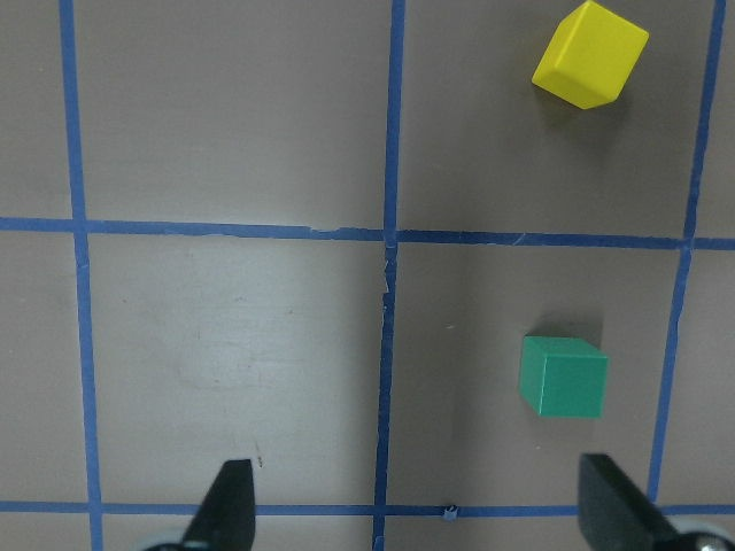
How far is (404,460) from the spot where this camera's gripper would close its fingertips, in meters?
0.315

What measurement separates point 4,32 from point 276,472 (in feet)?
1.317

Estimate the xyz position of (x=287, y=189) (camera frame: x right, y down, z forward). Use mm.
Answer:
(-66, -66, 415)

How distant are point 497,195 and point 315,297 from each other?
0.167m

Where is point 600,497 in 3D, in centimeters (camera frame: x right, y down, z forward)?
(5.6, 5.5, 13.1)

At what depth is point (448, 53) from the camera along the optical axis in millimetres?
402

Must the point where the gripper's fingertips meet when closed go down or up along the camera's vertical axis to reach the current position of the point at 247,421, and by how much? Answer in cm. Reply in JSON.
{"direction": "down", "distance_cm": 6.6}

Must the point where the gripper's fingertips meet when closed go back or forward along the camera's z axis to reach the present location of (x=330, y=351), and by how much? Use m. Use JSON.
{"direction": "forward", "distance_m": 0.278}

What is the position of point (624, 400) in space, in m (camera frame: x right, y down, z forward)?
(0.216, 0.108, 0.456)

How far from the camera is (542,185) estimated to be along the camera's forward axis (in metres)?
0.421

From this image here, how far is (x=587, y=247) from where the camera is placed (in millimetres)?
431

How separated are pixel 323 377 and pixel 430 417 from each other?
0.097 metres

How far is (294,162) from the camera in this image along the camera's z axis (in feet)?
1.349

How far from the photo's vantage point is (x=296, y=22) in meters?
0.394

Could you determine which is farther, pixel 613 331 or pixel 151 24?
pixel 613 331

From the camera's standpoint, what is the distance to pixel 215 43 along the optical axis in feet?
1.293

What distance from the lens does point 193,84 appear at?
39.9cm

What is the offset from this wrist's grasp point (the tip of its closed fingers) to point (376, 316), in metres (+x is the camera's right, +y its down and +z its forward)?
(-0.009, -0.024, 0.275)

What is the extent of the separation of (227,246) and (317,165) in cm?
9.5

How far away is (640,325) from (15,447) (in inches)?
21.00

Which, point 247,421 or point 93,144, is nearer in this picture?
point 93,144

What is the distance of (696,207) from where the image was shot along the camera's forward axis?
0.429 m

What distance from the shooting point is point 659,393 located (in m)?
0.456

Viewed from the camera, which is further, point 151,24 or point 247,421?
point 247,421

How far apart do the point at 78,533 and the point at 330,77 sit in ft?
1.440
